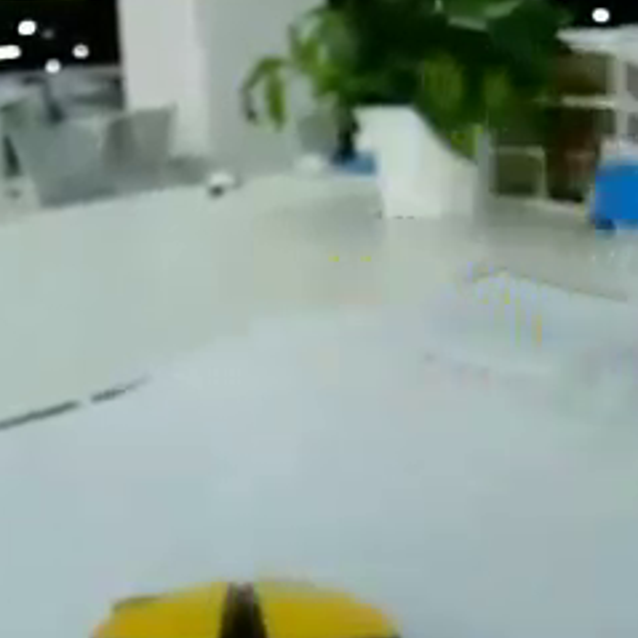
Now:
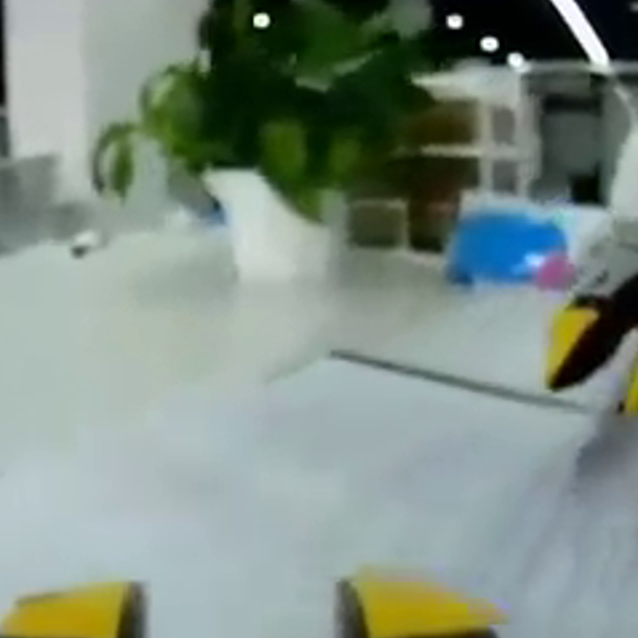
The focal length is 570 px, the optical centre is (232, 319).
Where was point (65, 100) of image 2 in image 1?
[180, 56]
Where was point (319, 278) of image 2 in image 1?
[466, 217]
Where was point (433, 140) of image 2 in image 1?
[571, 91]
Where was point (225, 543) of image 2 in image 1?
[445, 415]
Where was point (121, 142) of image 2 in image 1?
[271, 77]
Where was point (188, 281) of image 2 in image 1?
[334, 216]
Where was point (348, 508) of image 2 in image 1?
[552, 392]
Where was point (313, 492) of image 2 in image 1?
[516, 379]
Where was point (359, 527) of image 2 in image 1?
[566, 407]
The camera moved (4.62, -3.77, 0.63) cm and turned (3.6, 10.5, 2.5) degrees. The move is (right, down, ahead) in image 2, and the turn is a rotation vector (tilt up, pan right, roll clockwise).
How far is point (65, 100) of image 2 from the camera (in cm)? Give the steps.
Same point in image 1: (180, 56)
Lens distortion: too large to triangulate
Estimated depth ≈ 318.6 cm
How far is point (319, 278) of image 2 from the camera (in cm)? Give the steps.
Same point in image 1: (466, 217)
Lens distortion: too large to triangulate
Estimated depth ≈ 63.3 cm
